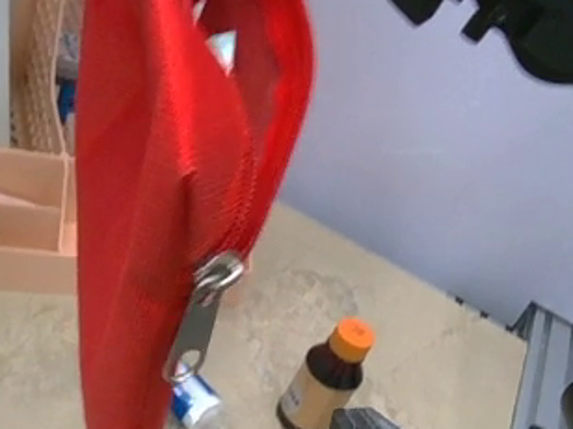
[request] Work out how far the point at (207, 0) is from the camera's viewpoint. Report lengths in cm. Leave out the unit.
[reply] 25.9
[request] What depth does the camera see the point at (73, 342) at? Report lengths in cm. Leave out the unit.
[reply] 59.0
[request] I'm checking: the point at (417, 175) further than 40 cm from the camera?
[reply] Yes
